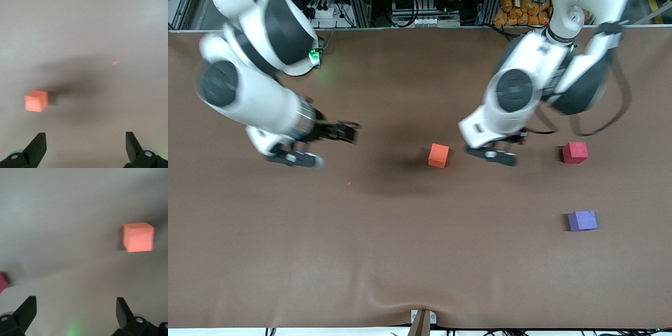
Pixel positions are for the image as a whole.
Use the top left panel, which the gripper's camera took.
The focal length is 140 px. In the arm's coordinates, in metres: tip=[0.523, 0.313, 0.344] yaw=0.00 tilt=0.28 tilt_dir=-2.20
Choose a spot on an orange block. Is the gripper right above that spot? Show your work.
Orange block: at (36, 100)
Where the gripper would land: (107, 68)
Gap right in the picture ≈ -0.252 m
Gap up in the picture ≈ -0.110 m
Picture right, in the arm's axes = (cos(yaw), sin(yaw)) = (cos(0.00), sin(0.00)) = (1.000, 0.000)
Picture up, in the arm's axes = (-sin(yaw), cos(yaw)) = (0.000, 1.000)
Move = gap right × picture right + gap up × picture up = -0.252 × (1.000, 0.000) + (-0.110) × (0.000, 1.000) = (-0.252, -0.110) m
Target = tip + move = (0.523, 0.313) + (-0.252, -0.110) = (0.271, 0.203) m
Length of the move = √((-0.252)² + (-0.110)²) = 0.275 m
Lined up (within 0.02 m)? 0.275 ≥ 0.02, so no
